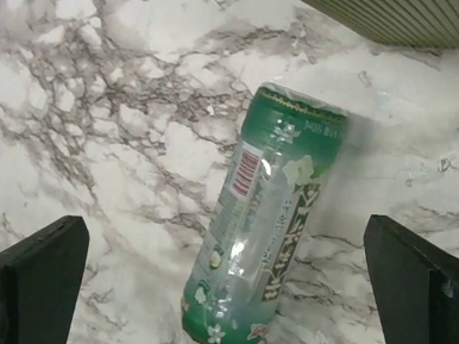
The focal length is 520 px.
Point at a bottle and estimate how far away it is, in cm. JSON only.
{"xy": [293, 126], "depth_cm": 31.0}
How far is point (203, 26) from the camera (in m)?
0.427
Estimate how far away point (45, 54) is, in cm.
52.5
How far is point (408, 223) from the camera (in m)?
0.335
